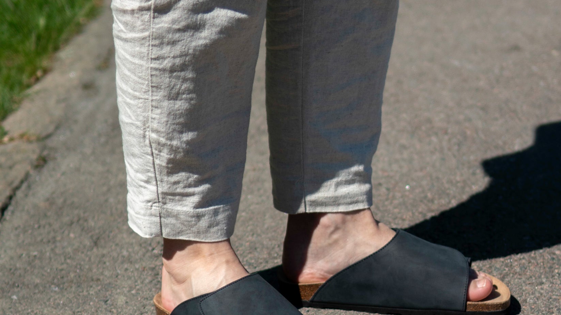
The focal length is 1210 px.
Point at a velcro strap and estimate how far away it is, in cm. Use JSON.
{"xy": [251, 313], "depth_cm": 125.9}
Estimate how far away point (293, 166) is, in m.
1.334
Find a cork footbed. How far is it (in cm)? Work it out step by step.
Pixel: (482, 305)
Opposite edges: (284, 280), (510, 299)
Apparent size = sqrt((510 - 284)^2 + (299 - 280)^2) = 227 px
Real size: about 25.0 cm
Depth = focal length * real size / apparent size = 1210 * 25.0 / 227 = 133.3 cm
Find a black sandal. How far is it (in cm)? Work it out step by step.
Pixel: (403, 284)
Opposite edges: (279, 280), (510, 291)
Apparent size = sqrt((510 - 279)^2 + (291 - 280)^2) = 231 px
Real size: about 25.6 cm
Depth = focal length * real size / apparent size = 1210 * 25.6 / 231 = 134.1 cm
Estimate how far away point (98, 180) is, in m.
1.697
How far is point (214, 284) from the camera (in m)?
1.280
